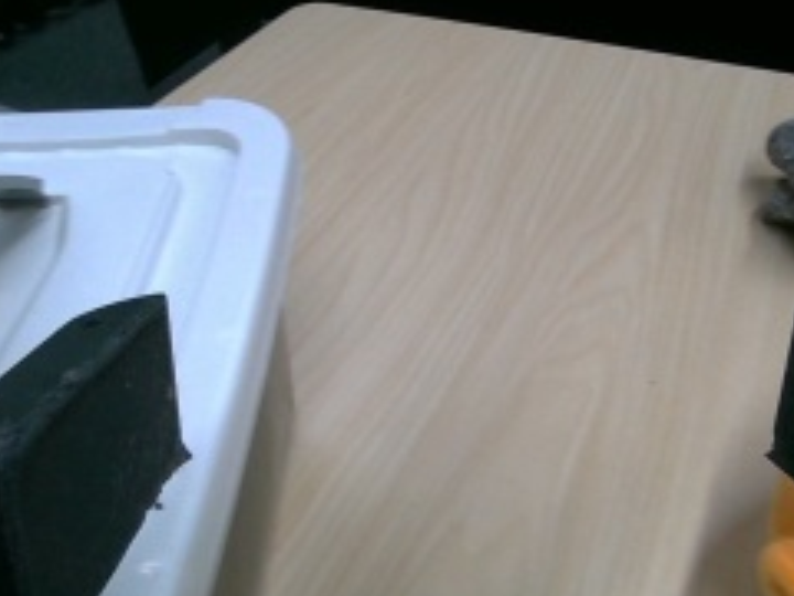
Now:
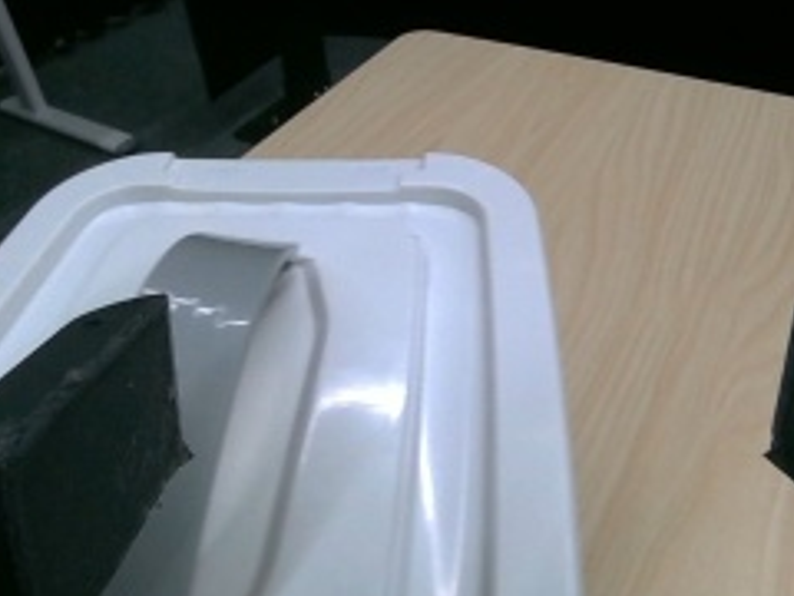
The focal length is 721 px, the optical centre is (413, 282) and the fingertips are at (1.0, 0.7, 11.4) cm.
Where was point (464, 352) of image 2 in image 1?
[189, 271]
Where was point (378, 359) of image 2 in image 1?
[102, 280]
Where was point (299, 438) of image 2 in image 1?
[7, 350]
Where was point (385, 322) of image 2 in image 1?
[117, 249]
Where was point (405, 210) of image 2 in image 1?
[174, 151]
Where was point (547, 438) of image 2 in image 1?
[231, 338]
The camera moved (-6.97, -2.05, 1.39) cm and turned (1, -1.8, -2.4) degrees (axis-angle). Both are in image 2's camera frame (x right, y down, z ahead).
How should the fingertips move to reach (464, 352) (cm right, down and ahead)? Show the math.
Match in image 1: (189, 271)
Lens distortion: small
Without the rotation = (189, 271) rotated by (-1, 1.8, 2.4) degrees = (214, 275)
Parallax in x = 214 - 464 = -250 px
Pixels from centre = 214 - 413 = -199 px
Depth = (focal length * move right - pixels from centre * move ahead) / parallax = (721 * (-6.97) - (-199) * 1.39) / (-250) = (-5025.37 - (-276.61)) / (-250) = -4748.76 / (-250) = 19.0 cm
Right of the camera = (x - centre x) * depth / focal length = (464 - 413) * 19.0 / 721 = 1.3 cm
Down from the camera = (y - centre y) * depth / focal length = (352 - 282) * 19.0 / 721 = 1.8 cm
From the fingertips = (right, down, depth) - fingertips = (1.3, 1.8, 19.0) - (1.0, 0.7, 11.4) = (0.3, 1.1, 7.6) cm
Between the fingers? no
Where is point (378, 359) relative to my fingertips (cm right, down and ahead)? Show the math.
Match in image 1: (102, 280)
Lens distortion: small
Without the rotation = (102, 280) rotated by (-1, 1.8, 2.4) degrees = (129, 280)
Parallax in x = 129 - 378 = -249 px
Pixels from centre = 129 - 413 = -284 px
Depth = (focal length * move right - pixels from centre * move ahead) / parallax = (721 * (-6.97) - (-284) * 1.39) / (-249) = (-5025.37 - (-394.76)) / (-249) = -4630.61 / (-249) = 18.6 cm
Right of the camera = (x - centre x) * depth / focal length = (378 - 413) * 18.6 / 721 = -0.9 cm
Down from the camera = (y - centre y) * depth / focal length = (359 - 282) * 18.6 / 721 = 2.0 cm
From the fingertips = (right, down, depth) - fingertips = (-0.9, 2.0, 18.6) - (1.0, 0.7, 11.4) = (-1.9, 1.3, 7.2) cm
Between the fingers? no
